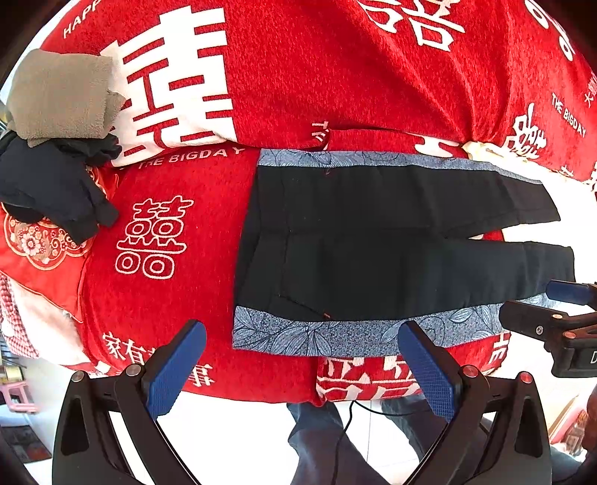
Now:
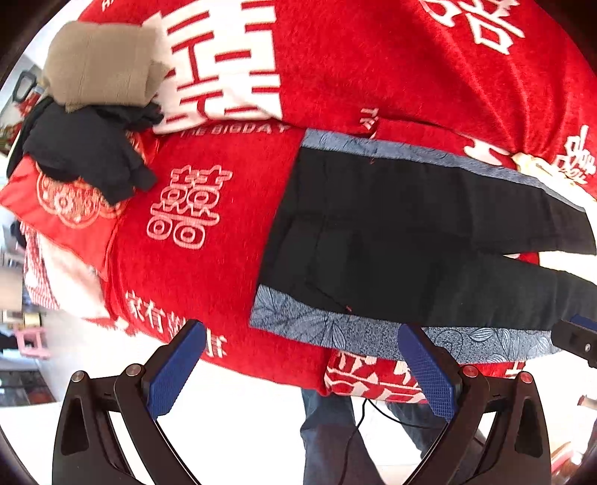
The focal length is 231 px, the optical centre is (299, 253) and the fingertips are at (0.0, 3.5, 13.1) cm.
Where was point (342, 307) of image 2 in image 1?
[320, 315]
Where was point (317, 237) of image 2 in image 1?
[284, 252]
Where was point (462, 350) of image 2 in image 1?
[445, 334]
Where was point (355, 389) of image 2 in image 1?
[349, 393]
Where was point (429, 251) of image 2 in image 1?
[395, 247]
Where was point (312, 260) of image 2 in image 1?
[283, 275]
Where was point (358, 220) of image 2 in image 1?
[321, 229]
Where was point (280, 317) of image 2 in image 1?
[261, 334]
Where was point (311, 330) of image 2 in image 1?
[295, 342]
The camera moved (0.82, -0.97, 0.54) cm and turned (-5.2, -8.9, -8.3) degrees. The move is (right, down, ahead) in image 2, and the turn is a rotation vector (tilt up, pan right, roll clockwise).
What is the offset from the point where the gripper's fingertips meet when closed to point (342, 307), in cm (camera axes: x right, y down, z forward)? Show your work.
Match in image 1: (320, 315)
Lens distortion: small
Without the rotation = (320, 315) rotated by (5.2, 8.9, 8.3) degrees = (348, 299)
Shift in y = 299 − 307 = -8 px, too small to triangulate
Depth ≈ 29.3 cm
Right of the camera ≈ 5.6 cm
Down from the camera ≈ 7.1 cm
Offset = (right, down, depth) − fingertips = (5.6, 7.1, 29.3) − (0.0, 3.5, 13.1) = (5.6, 3.6, 16.2) cm
Between the fingers? no
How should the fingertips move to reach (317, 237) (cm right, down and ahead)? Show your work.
Match in image 1: (284, 252)
Lens distortion: small
Without the rotation = (284, 252) rotated by (5.2, 8.9, 8.3) degrees = (322, 231)
Shift in y = 231 − 237 = -6 px, too small to triangulate
Depth ≈ 34.6 cm
Right of the camera = (x − centre x) × depth ÷ focal length = (317 − 299) × 34.6 ÷ 231 = 2.7 cm
Down from the camera = (y − centre y) × depth ÷ focal length = (237 − 253) × 34.6 ÷ 231 = -2.4 cm
Offset = (right, down, depth) − fingertips = (2.7, -2.4, 34.6) − (0.0, 3.5, 13.1) = (2.7, -5.9, 21.5) cm
Between the fingers? no
